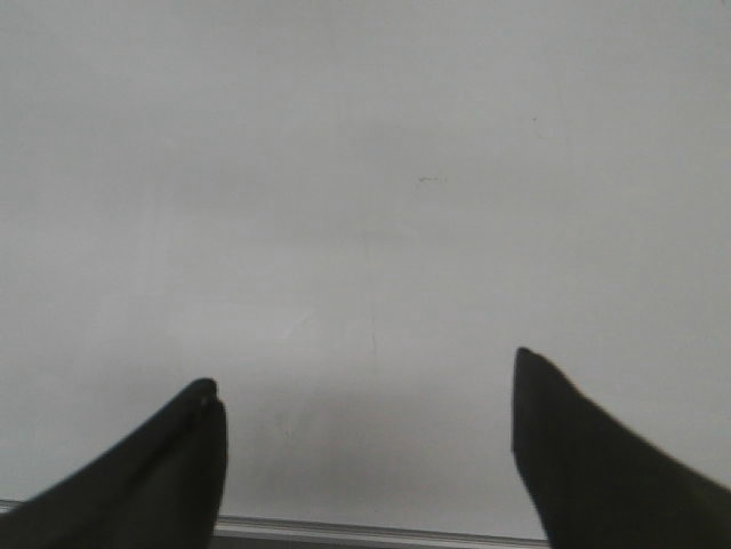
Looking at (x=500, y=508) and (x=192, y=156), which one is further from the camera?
(x=500, y=508)

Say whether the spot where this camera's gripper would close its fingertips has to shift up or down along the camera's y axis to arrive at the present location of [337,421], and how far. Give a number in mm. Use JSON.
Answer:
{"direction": "down", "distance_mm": 64}

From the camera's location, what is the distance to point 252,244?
0.287 m

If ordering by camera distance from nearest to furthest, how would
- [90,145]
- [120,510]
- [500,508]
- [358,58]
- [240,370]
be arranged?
1. [120,510]
2. [358,58]
3. [90,145]
4. [240,370]
5. [500,508]

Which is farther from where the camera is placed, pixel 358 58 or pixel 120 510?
pixel 358 58

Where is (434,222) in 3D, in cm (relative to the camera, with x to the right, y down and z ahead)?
(3.6, -1.9, 27.9)

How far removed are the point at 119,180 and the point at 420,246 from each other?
0.495 ft

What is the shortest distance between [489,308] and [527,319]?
22 millimetres

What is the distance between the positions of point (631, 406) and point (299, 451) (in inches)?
7.77

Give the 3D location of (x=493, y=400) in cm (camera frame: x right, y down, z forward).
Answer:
(7.6, 8.0, 32.5)

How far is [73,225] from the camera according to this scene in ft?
0.938

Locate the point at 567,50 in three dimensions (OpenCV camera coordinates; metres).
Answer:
(0.089, -0.091, 0.245)

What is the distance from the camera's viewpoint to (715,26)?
0.789 feet

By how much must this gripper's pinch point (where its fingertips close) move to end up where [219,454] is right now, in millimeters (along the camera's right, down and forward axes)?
(-34, 11, 8)

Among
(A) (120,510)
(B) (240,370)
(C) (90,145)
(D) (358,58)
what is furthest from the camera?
(B) (240,370)

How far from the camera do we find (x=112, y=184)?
0.275 metres

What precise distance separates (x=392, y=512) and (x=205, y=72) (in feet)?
0.952

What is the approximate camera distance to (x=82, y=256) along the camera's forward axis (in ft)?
0.964

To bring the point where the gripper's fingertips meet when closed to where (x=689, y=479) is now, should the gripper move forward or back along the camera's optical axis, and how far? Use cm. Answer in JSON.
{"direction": "back", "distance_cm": 4.3}

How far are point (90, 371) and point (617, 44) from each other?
0.320 metres

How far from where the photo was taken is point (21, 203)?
28.1 cm

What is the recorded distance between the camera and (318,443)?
346mm

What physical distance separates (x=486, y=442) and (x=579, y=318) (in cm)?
9.6

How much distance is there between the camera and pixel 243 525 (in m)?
0.379

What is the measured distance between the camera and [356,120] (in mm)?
258

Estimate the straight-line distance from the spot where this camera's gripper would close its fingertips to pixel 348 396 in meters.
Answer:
0.217

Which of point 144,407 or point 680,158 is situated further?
point 144,407
